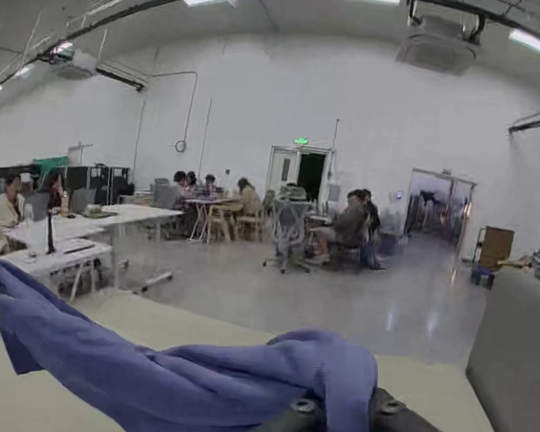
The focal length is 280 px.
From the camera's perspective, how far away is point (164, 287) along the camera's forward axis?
290.0 cm

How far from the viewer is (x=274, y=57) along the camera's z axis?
6869mm

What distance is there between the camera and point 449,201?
5917mm

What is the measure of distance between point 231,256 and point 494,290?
12.512 ft

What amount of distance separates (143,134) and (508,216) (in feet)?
33.914

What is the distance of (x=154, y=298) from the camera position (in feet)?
8.406

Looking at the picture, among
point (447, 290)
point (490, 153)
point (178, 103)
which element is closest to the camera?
point (447, 290)

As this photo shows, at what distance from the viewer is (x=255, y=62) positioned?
7.011 metres

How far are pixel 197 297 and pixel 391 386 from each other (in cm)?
224.1

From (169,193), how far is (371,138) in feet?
14.978

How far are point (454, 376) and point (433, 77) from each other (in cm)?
712.3

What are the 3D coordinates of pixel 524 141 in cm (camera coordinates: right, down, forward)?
(616.3, -229.3, 506.9)

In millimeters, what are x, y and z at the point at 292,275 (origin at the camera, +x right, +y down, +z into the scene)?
(294, 796, 3750)

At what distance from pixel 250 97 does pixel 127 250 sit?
15.954 ft

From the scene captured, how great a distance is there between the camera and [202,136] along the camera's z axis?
7.530m

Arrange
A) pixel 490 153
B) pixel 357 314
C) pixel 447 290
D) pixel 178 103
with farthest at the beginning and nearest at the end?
pixel 178 103 → pixel 490 153 → pixel 447 290 → pixel 357 314

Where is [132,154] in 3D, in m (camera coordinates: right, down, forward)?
(-4.267, -1.979, 8.233)

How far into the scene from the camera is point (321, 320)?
2.507m

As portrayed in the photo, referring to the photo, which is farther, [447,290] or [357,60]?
[357,60]

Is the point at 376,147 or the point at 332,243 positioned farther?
the point at 376,147

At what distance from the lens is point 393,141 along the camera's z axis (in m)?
6.180

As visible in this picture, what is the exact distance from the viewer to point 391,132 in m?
6.181

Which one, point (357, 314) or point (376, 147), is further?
point (376, 147)
